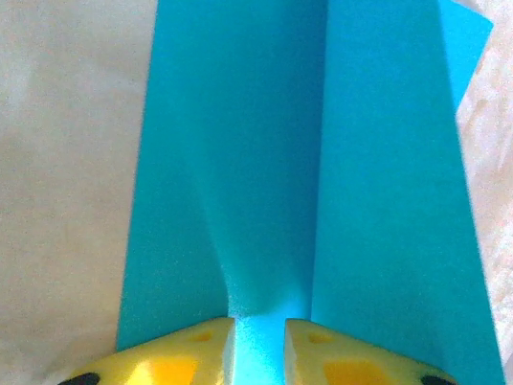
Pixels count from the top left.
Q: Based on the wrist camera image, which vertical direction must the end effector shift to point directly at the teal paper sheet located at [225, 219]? up
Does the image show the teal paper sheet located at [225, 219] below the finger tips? no
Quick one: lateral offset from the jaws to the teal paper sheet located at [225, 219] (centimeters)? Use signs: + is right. -0.7
